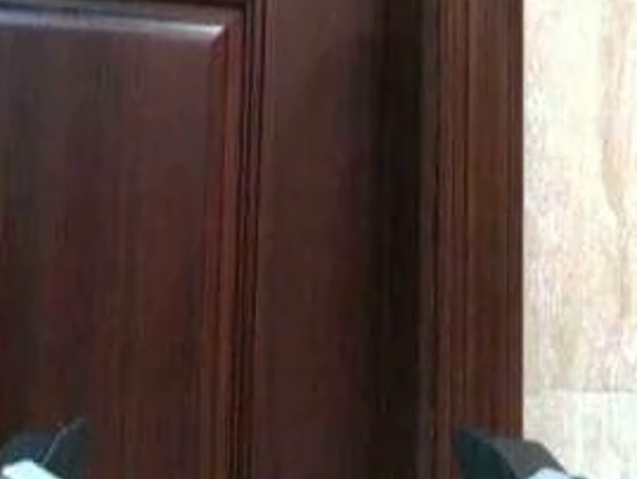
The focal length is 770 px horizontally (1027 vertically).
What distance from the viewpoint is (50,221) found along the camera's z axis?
618 mm

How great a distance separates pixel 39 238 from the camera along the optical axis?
61.6 cm

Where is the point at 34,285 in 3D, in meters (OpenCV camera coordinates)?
(-0.232, 0.028, 0.614)

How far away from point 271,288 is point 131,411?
138 mm

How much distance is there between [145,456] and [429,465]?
0.227 m

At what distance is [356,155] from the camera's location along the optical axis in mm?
672

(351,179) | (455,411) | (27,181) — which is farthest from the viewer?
(351,179)

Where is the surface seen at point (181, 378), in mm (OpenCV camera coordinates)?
(-114, 85, 637)

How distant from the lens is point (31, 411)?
2.005 feet

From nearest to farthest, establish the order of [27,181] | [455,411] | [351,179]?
[455,411] → [27,181] → [351,179]

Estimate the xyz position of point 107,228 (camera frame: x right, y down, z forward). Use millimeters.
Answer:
(-175, -7, 628)

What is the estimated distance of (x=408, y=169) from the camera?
617mm

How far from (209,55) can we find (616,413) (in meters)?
0.379

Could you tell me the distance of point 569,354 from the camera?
59.7cm

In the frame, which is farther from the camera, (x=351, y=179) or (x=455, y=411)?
(x=351, y=179)

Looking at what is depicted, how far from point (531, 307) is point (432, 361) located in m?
0.081

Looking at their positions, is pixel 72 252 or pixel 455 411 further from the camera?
pixel 72 252

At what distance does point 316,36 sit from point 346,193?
105 mm

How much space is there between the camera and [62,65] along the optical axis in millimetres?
624

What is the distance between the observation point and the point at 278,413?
2.138 ft

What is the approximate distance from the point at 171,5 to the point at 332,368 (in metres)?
0.267

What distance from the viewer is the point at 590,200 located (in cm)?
60.8
